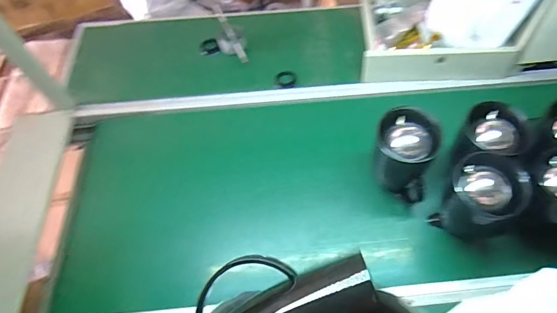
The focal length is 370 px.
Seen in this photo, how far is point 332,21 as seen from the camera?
1129 millimetres

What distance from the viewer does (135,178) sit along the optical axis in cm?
95.1

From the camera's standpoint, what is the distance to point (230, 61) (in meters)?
1.107

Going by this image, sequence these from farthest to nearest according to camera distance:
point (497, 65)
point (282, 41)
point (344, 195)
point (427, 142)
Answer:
point (282, 41), point (497, 65), point (344, 195), point (427, 142)

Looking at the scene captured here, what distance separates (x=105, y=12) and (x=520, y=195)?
260.7 cm

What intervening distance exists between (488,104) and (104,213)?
88.2 centimetres

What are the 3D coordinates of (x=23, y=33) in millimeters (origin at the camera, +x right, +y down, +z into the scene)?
(-1466, -707, 2381)

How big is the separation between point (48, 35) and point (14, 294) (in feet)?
7.018

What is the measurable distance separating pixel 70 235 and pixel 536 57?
122.3 centimetres

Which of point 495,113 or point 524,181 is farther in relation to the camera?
point 495,113

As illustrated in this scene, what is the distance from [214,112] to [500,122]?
70.7 cm

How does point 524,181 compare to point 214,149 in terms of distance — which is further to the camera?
point 214,149

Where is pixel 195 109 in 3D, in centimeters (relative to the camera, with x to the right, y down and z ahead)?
(-21.8, -12.6, 104.9)

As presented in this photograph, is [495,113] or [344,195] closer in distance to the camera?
[495,113]

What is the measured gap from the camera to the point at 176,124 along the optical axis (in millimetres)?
1026

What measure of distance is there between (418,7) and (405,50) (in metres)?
0.254

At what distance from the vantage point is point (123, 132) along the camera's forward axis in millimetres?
974

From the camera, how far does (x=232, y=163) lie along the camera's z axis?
1.046 metres

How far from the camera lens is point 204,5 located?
2536 mm

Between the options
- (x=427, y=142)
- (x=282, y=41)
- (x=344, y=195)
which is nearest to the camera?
(x=427, y=142)

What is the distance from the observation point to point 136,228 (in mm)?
913

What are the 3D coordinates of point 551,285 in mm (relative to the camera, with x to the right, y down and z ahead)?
(431, 203, 541)

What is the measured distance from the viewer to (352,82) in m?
1.051
